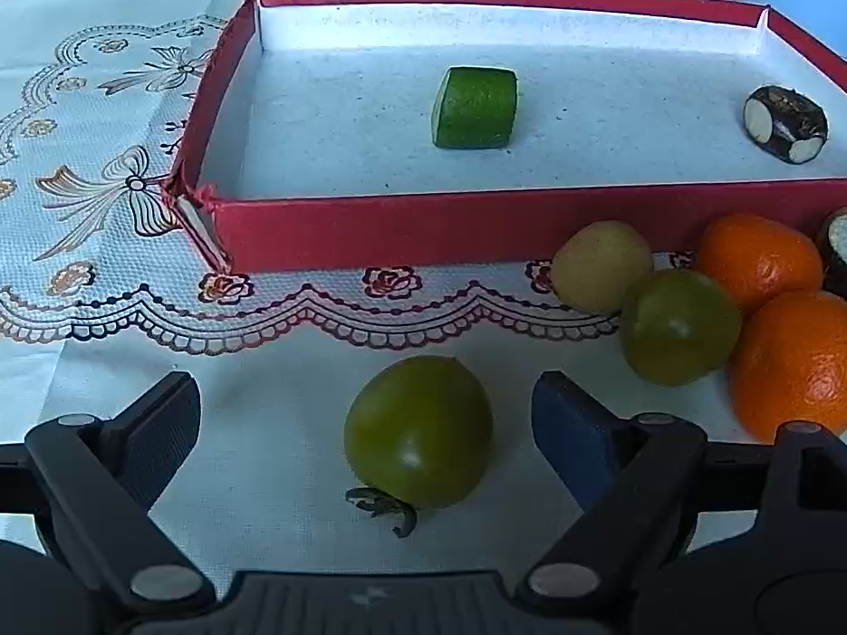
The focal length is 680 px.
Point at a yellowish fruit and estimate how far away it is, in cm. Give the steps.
Pixel: (602, 261)
Opposite edges: (568, 306), (632, 227)
Apparent span = sqrt((632 - 568)**2 + (306 - 227)**2) = 102 px
True span ~ 3.1 cm
Distance from the camera = focal length * true span / apparent span = 680 * 3.1 / 102 = 20.7 cm
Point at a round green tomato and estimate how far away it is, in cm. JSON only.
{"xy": [417, 429], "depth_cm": 13.9}
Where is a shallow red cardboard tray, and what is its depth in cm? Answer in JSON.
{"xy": [255, 233], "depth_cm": 19.8}
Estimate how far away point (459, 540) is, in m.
0.143
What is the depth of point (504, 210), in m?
0.200
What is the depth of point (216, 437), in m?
0.166
